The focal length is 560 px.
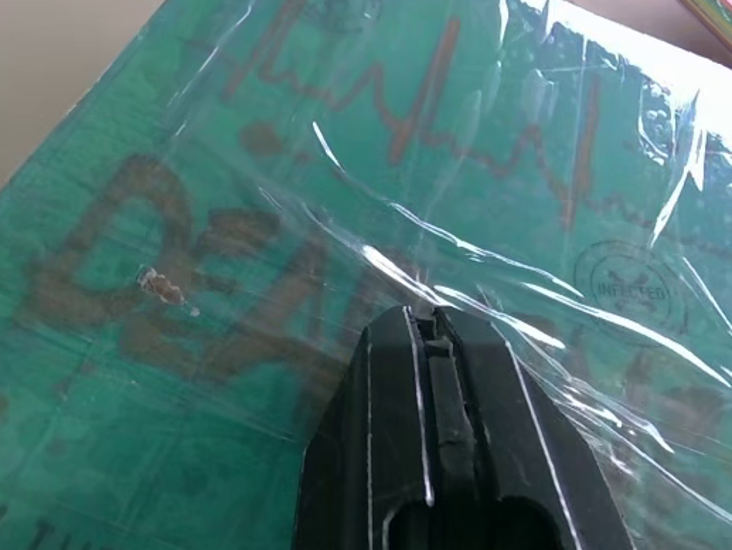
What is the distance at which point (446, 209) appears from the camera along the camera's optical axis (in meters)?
0.122

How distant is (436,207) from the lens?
0.398 feet

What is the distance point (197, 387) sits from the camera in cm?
9.4

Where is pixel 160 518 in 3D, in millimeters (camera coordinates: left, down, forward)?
(31, 37, 83)

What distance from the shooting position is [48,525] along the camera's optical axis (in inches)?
3.15

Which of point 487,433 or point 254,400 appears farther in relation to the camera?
point 254,400

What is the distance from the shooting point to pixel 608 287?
11.9 centimetres

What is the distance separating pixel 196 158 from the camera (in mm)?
114

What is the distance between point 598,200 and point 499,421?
0.084 m

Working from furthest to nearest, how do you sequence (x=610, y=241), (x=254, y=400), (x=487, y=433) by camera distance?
(x=610, y=241)
(x=254, y=400)
(x=487, y=433)

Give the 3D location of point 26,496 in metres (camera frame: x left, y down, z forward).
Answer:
(0.050, 0.032, 0.081)

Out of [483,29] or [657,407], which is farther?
[483,29]

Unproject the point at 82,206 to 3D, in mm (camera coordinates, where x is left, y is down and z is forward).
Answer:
(54, -13, 105)

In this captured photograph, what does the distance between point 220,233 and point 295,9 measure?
7.0 centimetres

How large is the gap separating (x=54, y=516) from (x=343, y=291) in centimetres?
5.9

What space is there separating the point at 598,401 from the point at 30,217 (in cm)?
11.2

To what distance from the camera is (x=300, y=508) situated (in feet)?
0.207

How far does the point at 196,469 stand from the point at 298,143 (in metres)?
0.069

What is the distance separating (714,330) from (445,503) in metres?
0.089

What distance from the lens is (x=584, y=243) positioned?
124mm

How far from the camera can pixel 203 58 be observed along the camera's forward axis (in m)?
0.127

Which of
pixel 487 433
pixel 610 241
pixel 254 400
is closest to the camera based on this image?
pixel 487 433
